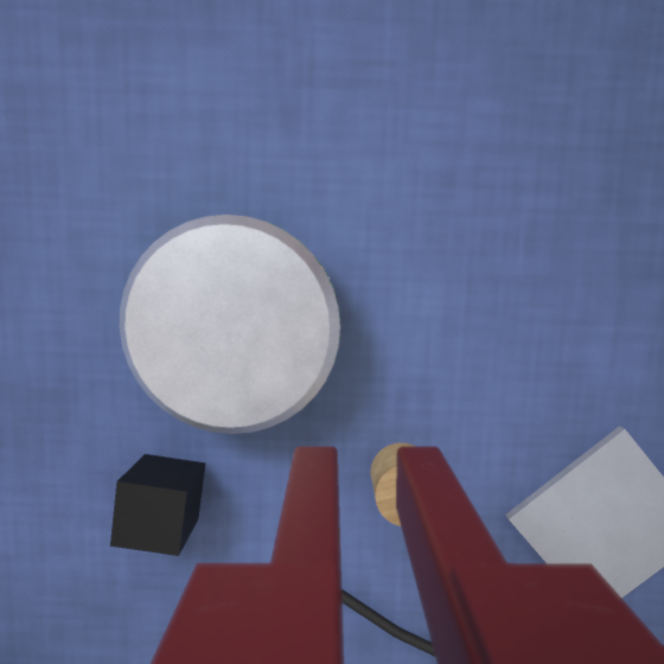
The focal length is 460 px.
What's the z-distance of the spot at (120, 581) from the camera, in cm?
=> 22.4
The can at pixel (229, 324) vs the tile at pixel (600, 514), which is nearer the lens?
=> can
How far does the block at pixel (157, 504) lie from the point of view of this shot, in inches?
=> 7.4
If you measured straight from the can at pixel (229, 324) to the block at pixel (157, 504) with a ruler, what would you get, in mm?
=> 82
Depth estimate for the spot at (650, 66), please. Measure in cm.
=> 19.5
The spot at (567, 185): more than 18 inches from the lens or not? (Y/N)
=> N
